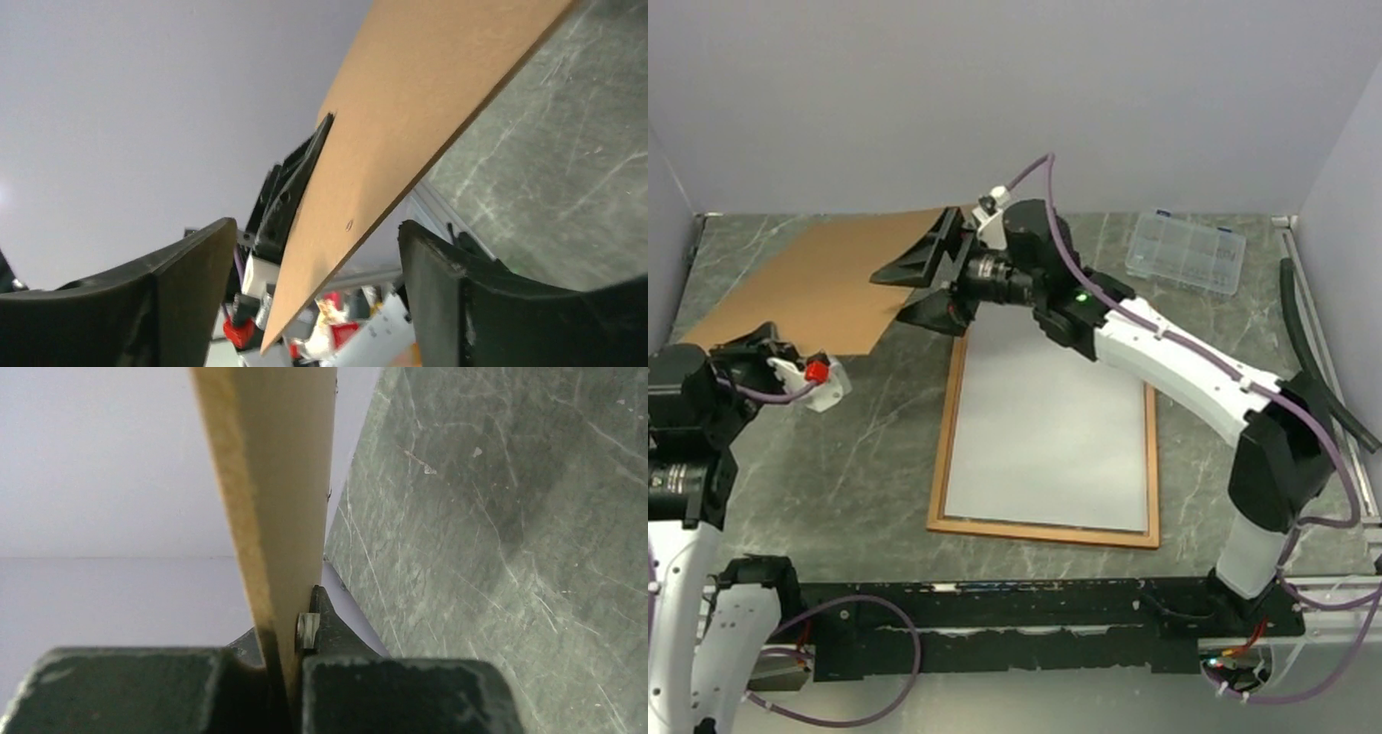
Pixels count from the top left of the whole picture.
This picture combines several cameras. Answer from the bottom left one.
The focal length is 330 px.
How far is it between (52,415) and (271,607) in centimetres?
56.1

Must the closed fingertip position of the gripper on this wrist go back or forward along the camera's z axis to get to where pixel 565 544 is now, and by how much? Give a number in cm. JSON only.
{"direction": "forward", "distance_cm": 15.1}

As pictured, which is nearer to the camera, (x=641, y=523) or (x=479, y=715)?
(x=479, y=715)

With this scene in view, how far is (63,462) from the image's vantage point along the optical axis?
18.94 inches

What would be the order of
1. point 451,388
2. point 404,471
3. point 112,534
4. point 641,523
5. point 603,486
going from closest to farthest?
point 641,523 → point 603,486 → point 451,388 → point 404,471 → point 112,534

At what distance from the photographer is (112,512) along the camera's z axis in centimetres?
54.5

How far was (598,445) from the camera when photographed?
0.914 feet

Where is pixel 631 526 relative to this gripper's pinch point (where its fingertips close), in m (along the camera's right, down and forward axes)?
(0.250, -0.038, 0.108)

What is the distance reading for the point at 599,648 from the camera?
0.904 ft

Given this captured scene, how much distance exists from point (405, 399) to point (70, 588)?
59.3 cm

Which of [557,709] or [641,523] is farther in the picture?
[557,709]

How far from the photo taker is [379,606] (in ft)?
1.830

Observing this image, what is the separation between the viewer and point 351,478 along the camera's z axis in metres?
0.646

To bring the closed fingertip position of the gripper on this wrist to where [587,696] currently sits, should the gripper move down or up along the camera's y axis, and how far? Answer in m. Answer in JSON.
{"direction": "down", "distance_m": 0.107}

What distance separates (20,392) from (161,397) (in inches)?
6.48

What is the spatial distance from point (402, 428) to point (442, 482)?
5.14 inches

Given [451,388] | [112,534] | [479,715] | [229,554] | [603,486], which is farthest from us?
[229,554]

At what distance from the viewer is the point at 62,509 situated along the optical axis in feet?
1.696

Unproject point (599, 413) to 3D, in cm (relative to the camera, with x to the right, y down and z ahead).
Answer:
(23.6, -11.9, 27.9)

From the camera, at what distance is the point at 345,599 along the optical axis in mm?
660

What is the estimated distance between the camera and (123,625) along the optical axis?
1.548ft

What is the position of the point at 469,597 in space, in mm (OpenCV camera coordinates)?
(176, 53, 392)

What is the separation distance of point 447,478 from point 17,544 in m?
0.665

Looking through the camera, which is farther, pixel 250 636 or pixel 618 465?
pixel 618 465

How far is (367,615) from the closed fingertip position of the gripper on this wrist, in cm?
45.7

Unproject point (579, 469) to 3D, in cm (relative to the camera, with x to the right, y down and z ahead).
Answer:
(22.9, -7.4, 29.1)

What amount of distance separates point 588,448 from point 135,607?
23.25 inches
